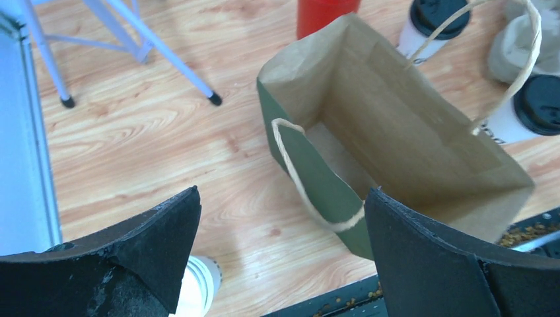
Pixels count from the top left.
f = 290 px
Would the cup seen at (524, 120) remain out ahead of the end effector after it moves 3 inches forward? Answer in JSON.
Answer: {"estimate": true}
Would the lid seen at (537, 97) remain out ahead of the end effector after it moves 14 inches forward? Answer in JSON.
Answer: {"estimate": false}
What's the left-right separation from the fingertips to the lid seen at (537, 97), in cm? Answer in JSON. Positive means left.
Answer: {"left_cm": -34.9}
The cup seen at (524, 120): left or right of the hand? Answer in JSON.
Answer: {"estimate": "right"}
